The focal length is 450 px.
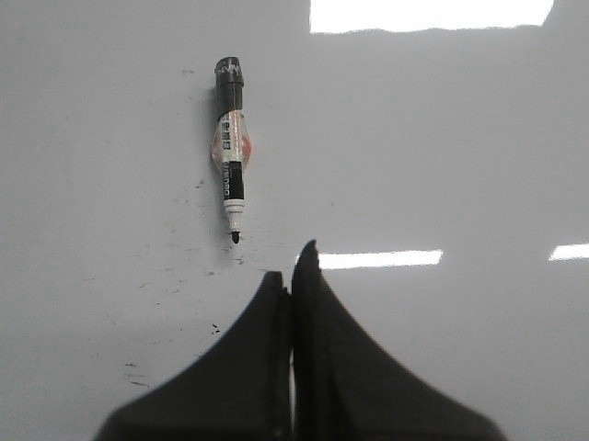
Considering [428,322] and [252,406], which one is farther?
[428,322]

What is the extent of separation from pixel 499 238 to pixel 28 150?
0.361 m

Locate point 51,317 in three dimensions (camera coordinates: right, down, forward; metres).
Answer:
(-0.169, 0.082, 0.317)

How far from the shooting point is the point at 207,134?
0.351 meters

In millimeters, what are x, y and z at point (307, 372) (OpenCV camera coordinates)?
(2, 34, 88)

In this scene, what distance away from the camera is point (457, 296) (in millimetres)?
338

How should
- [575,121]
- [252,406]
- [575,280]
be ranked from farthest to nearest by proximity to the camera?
1. [575,121]
2. [575,280]
3. [252,406]

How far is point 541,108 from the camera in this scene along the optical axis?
1.222 ft

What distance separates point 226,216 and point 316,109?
0.114 m

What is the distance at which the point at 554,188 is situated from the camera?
0.359m

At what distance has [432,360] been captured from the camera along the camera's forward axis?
12.86 inches

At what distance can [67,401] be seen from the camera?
0.307 m

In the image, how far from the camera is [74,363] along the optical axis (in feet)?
1.023

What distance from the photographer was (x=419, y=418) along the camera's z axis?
0.196ft

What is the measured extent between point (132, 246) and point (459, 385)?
0.256 meters

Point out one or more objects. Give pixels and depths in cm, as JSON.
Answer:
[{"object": "marker", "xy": [231, 152], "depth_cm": 32.3}]

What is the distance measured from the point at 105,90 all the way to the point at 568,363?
0.402 meters

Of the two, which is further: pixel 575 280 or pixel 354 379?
pixel 575 280
